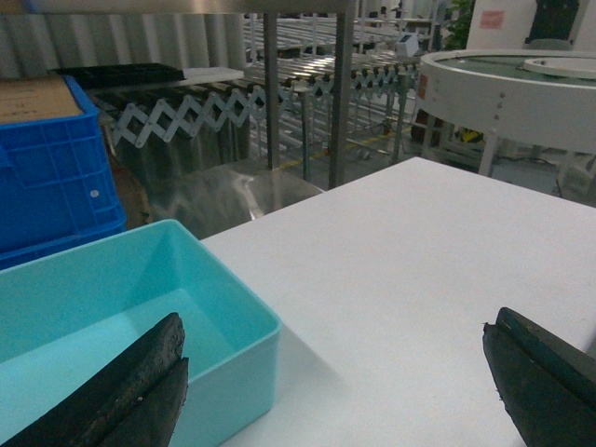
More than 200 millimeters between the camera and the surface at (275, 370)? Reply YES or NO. YES
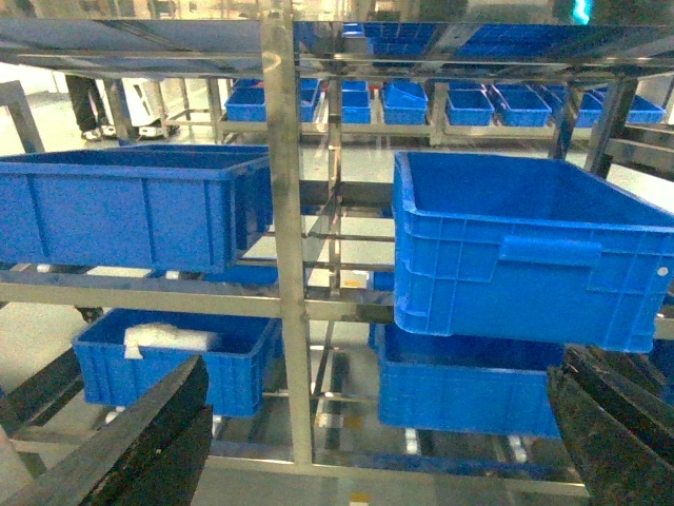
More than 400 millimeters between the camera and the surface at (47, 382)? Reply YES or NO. YES
